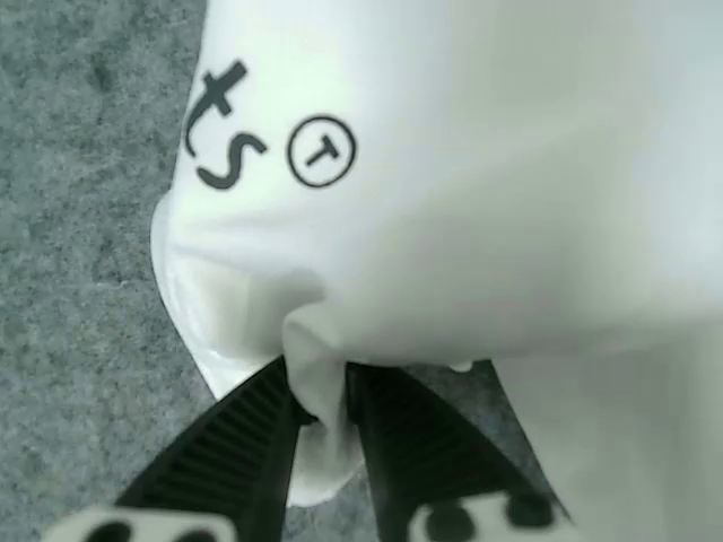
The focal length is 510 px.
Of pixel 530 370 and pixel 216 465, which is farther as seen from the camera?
pixel 530 370

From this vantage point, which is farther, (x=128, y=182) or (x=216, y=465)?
(x=128, y=182)

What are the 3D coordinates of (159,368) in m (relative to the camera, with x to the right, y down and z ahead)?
(-0.054, 0.026, 0.139)

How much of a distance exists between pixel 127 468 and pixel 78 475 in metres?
0.015

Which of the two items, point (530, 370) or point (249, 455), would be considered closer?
point (249, 455)

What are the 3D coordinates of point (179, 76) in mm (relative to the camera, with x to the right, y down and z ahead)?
(-47, -51, 133)

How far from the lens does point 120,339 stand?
0.139 meters

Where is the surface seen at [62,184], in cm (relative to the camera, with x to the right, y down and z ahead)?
(-8.0, -2.4, 13.8)

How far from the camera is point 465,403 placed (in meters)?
0.135

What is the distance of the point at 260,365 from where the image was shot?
14.4 cm

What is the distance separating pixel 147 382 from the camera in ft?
0.458

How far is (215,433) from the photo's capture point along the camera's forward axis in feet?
0.363

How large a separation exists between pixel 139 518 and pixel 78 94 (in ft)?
0.356

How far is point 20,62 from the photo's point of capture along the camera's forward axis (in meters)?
0.136

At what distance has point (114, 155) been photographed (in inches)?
5.35

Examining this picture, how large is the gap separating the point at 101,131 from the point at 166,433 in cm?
8.3

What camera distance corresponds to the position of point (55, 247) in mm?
139

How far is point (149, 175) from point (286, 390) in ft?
0.220

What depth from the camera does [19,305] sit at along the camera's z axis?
14.2 cm

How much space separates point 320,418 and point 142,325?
0.054 metres

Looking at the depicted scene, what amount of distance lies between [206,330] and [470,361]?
0.073 meters
